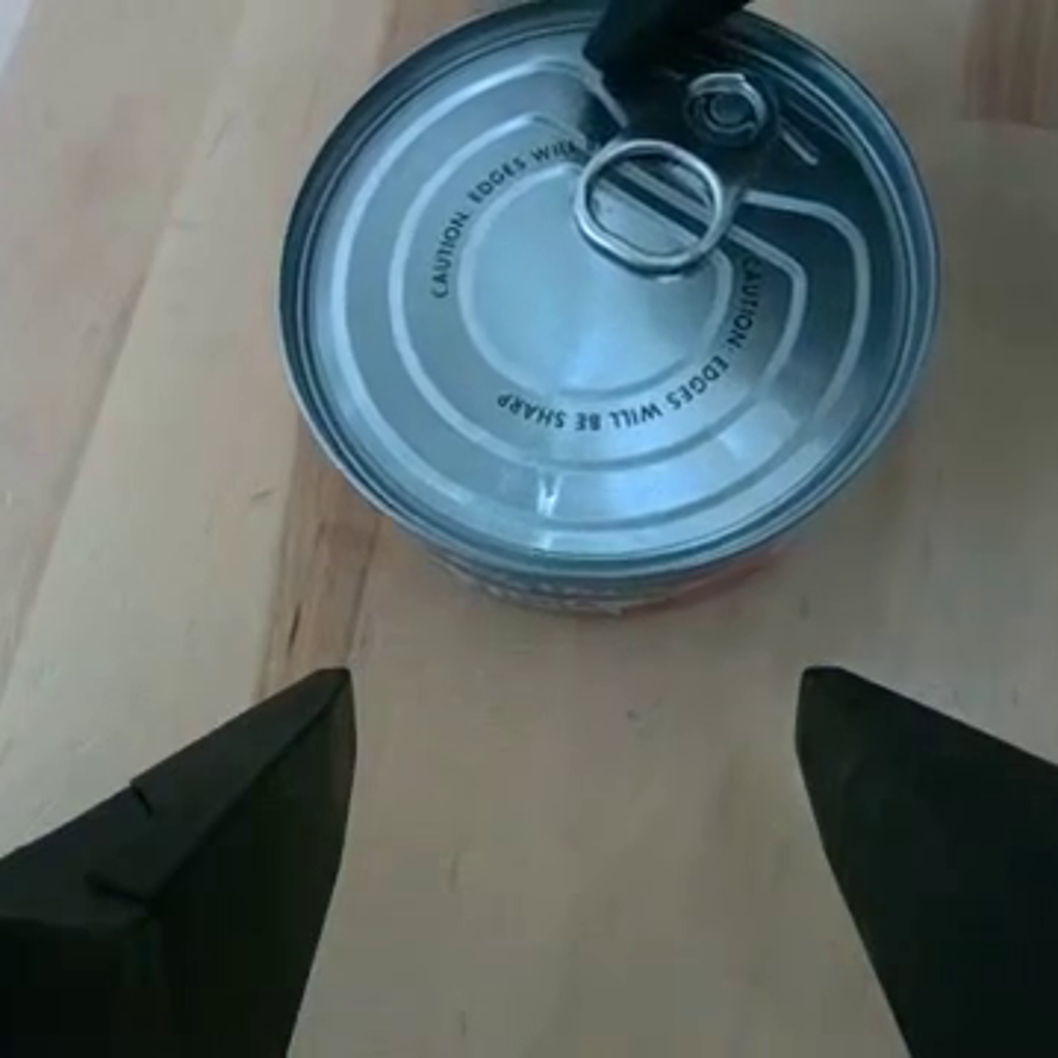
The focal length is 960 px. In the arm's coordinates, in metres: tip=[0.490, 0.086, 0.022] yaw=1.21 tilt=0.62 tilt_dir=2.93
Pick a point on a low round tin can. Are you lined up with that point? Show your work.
Low round tin can: pixel (611, 293)
Going straight down, the gripper lands at: (588, 724)
Gap right in the image ≈ 0.005 m
Gap up in the image ≈ 0.051 m
Image right, in the arm's axes = (cos(yaw), sin(yaw)) = (cos(1.21), sin(1.21)) = (0.353, 0.936)
Image up, in the arm's axes = (-sin(yaw), cos(yaw)) = (-0.936, 0.353)
Move = gap right * image right + gap up * image up = 0.005 * (0.353, 0.936) + 0.051 * (-0.936, 0.353) = (-0.046, 0.023) m
New position = tip + move = (0.490, 0.086) + (-0.046, 0.023) = (0.444, 0.109) m
Distance to move = sqrt((-0.046)^2 + 0.023^2) = 0.051 m
Lined up (within 0.02 m)? 0.051 >= 0.02, so no
